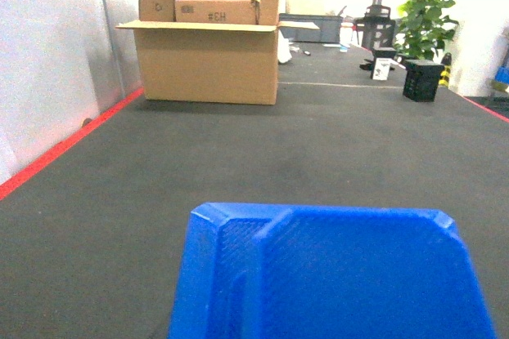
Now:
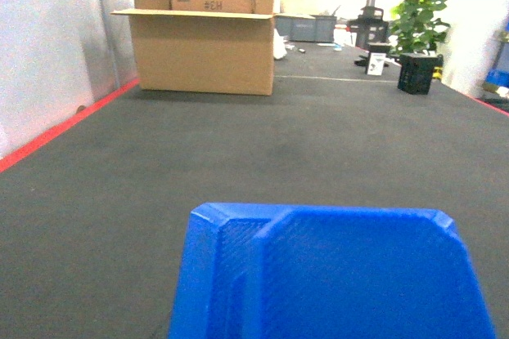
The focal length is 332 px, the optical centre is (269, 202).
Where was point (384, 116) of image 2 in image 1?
[388, 126]
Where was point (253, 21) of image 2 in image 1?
[257, 33]
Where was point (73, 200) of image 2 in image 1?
[78, 223]
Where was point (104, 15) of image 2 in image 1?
[109, 26]
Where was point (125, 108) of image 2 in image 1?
[130, 120]
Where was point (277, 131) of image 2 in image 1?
[280, 145]
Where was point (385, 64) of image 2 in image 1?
[391, 67]
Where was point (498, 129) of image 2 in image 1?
[505, 140]
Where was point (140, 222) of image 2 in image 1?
[143, 247]
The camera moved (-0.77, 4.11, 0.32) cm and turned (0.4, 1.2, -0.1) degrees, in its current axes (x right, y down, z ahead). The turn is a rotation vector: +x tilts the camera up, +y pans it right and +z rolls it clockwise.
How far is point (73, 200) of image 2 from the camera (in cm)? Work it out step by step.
Match in image 1: (78, 223)
Lens distortion: small
With the camera's turn undone = (78, 223) rotated by (-0.4, -1.2, 0.1) degrees = (68, 225)
Shift in y = 225 - 200 = 25 px
Pixels from centre = 225 - 202 = 23 px
Depth = (focal length * move down - pixels from centre * move ahead) / shift = (332 * 4.11 - 23 * 0.32) / 25 = (1364.52 - 7.36) / 25 = 1357.16 / 25 = 54.3 cm
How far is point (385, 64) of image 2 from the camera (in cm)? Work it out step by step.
Match in image 1: (391, 67)
Lens distortion: small
With the camera's turn undone = (391, 67) rotated by (-0.4, -1.2, 0.1) degrees = (383, 71)
Shift in y = 71 - 64 = 7 px, too small to triangulate
Estimated depth ≈ 185.2 cm
